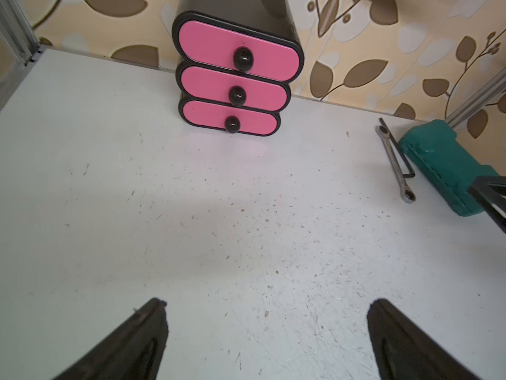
- lateral/vertical alignment correction for the drawer at 206,83
A) 10cm right and 7cm up
B) 10cm left and 7cm up
C) 10cm left and 7cm down
D) 10cm right and 7cm down
- B
- The drawer at 206,83: how far in front of the fingers, along the direction the hand points?
A) 32cm
B) 19cm
- A
